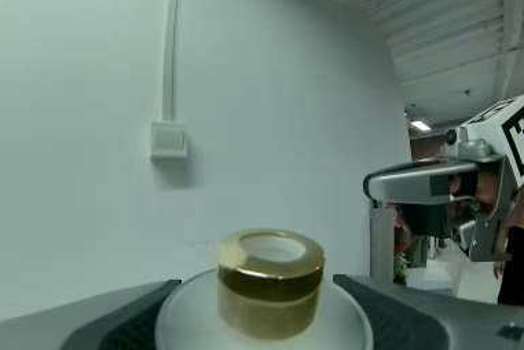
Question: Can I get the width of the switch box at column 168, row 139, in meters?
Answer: approx. 0.080 meters

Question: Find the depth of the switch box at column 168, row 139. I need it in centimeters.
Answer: approx. 43.7 centimeters

